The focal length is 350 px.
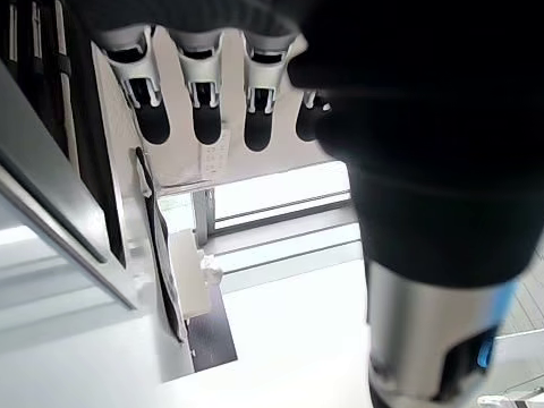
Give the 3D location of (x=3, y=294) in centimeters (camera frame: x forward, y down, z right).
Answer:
(9.8, 2.6, -7.8)

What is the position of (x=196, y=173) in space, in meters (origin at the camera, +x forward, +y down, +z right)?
(1.007, -0.088, -0.224)

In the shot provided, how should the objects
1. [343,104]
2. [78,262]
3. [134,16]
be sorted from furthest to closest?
[78,262] > [134,16] > [343,104]

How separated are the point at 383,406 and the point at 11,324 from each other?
10.8 cm

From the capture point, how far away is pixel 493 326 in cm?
7.2

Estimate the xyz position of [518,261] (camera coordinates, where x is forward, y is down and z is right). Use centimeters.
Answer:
(6.3, 1.0, 4.2)

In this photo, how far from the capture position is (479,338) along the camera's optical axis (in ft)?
0.232

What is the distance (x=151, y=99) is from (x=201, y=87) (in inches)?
0.88

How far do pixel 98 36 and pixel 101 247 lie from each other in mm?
101

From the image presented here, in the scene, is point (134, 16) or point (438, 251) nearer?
point (438, 251)

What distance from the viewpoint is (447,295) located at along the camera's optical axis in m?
0.065

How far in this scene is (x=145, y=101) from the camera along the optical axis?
0.151 meters

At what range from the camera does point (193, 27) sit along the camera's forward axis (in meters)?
0.084

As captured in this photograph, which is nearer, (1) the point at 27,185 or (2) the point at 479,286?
(2) the point at 479,286

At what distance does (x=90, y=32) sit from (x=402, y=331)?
10.6 centimetres

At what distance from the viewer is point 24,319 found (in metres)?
0.109

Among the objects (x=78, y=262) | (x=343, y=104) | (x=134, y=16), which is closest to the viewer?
(x=343, y=104)

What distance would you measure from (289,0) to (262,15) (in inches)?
0.57

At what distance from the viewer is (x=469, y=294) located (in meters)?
0.064

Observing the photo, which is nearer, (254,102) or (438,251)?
(438,251)

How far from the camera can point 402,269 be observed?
0.067 metres

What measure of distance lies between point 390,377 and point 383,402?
0.051ft

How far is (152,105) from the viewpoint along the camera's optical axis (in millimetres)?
154
